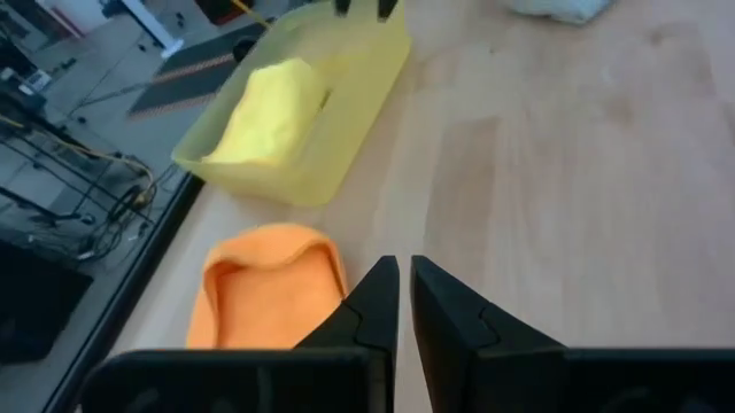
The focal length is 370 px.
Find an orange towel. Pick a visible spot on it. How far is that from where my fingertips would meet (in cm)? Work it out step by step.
Where the fingertips would meet: at (405, 274), depth ≈ 11.0 cm
Orange towel: at (273, 287), depth ≈ 27.0 cm
Forward = object depth - fingertip depth = 27.0 - 11.0 = 16.0 cm
Right of the fingertips ≈ -8.0 cm
Down from the fingertips ≈ 3.8 cm
Distance = √(forward² + right² + down²) = √(16.0² + (-8.0)² + 3.8²) = 18.3 cm
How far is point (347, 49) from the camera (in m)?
0.444
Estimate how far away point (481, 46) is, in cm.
37.7
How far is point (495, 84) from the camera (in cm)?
33.7
